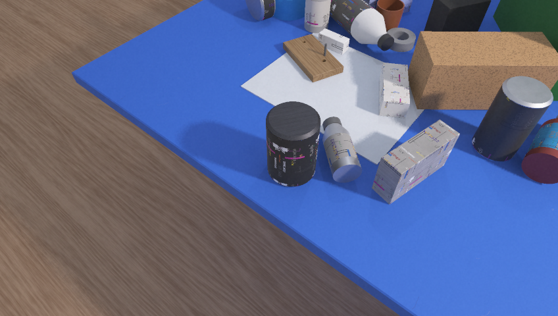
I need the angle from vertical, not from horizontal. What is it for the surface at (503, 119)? around 0 degrees
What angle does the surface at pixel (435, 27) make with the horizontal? around 90 degrees
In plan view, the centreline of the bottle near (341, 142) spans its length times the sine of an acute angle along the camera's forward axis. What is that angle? around 82 degrees
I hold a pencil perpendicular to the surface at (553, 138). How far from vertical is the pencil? around 20 degrees
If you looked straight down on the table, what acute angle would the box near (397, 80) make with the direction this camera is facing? around 10 degrees
